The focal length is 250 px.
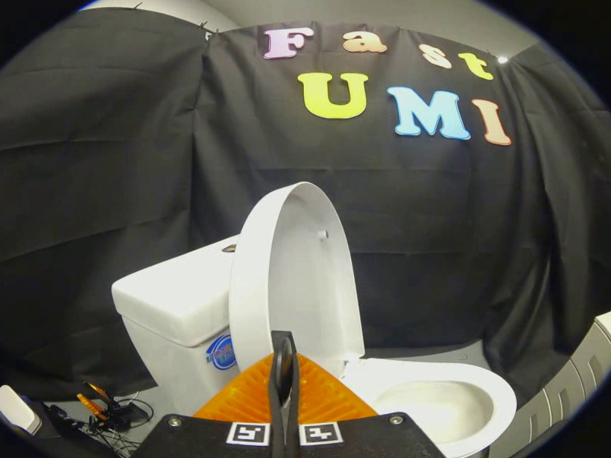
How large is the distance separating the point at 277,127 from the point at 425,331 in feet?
4.37

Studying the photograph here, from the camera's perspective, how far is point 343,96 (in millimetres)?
979

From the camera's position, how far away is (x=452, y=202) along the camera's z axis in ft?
3.07

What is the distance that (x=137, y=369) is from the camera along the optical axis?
700mm

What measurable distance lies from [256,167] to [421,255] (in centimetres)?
85.2

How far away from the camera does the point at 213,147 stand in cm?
104.3

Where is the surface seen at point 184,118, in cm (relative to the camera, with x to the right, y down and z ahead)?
(-56.4, -62.5, 95.5)

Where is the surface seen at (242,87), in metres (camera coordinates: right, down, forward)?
(-0.292, -0.817, 0.989)

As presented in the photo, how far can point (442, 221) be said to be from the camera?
953mm

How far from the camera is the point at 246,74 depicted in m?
0.97

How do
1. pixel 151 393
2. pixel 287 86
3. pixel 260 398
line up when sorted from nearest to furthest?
pixel 260 398 → pixel 151 393 → pixel 287 86

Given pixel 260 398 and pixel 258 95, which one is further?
pixel 258 95

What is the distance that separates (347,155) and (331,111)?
260 millimetres

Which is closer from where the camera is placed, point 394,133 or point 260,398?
point 260,398

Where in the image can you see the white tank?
[177, 298]

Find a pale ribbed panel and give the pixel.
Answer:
(572,384)

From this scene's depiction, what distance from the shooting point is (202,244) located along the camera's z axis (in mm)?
1123

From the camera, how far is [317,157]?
1018 millimetres

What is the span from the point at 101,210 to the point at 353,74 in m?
1.28
